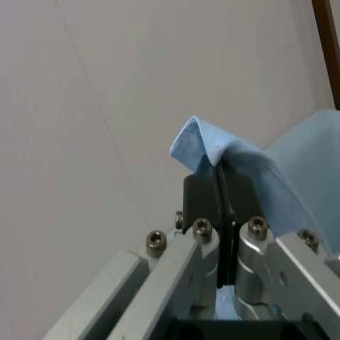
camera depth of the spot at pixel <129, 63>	21.9 inches
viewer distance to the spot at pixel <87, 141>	20.6 inches
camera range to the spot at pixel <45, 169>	19.3 inches
